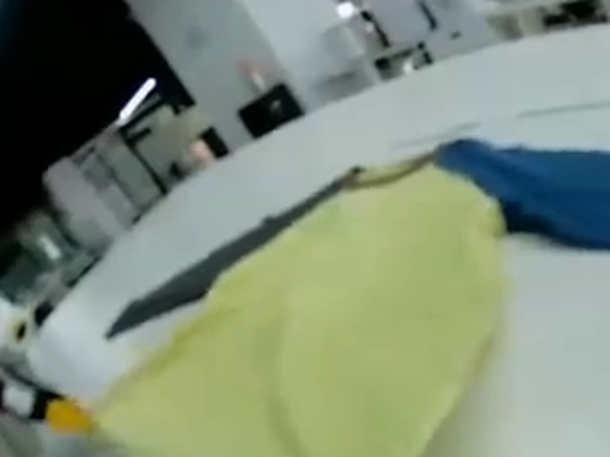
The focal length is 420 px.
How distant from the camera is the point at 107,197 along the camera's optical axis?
613.2 centimetres

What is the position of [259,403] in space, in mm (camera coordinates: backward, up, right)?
(-221, -97, -27)

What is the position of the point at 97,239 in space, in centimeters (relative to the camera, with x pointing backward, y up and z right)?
(-588.0, -1.7, -315.7)

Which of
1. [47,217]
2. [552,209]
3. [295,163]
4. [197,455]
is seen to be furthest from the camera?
[47,217]

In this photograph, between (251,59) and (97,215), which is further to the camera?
(97,215)

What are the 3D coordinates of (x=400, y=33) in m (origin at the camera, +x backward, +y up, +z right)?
(-2.383, 1.249, 0.538)

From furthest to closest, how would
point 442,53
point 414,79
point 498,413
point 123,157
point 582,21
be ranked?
point 123,157
point 582,21
point 442,53
point 414,79
point 498,413

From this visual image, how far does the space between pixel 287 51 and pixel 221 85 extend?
0.630 metres

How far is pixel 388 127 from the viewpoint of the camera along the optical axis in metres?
0.696

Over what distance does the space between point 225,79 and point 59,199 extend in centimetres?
403.6

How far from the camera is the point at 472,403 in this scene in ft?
0.548

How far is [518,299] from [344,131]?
69.6 centimetres

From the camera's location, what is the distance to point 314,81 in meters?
3.010

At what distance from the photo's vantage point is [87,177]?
19.598ft

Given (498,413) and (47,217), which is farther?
(47,217)

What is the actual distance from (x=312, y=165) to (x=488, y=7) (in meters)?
2.208

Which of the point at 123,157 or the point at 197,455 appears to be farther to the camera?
the point at 123,157

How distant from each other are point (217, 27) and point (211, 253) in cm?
282.6

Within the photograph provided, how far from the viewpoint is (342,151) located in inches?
28.08

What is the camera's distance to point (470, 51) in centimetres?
217.0

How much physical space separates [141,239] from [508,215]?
48.23 inches

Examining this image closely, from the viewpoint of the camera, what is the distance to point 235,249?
566mm

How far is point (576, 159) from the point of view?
29.7 centimetres
